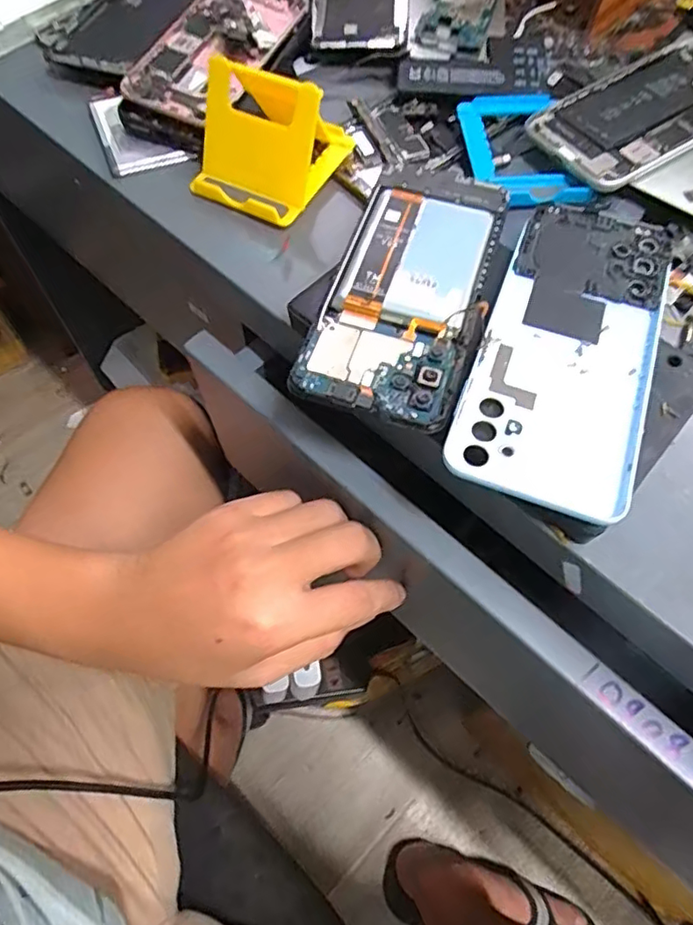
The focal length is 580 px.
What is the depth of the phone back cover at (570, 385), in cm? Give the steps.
Edge pixels: (601, 212), (527, 502)
Real span parallel to the image plane ≈ 13.9 cm
Apparent span = √((601 − 527)² + (502 − 212)²) = 299 px
Depth = focal length × real span ÷ apparent span = 580 × 13.9 ÷ 299 = 27.0 cm
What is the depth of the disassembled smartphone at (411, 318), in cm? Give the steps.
Edge pixels: (446, 175), (353, 409)
Real span parallel to the image plane ≈ 12.3 cm
Apparent span = √((446 − 353)² + (409 − 175)²) = 252 px
Depth = focal length × real span ÷ apparent span = 580 × 12.3 ÷ 252 = 28.3 cm
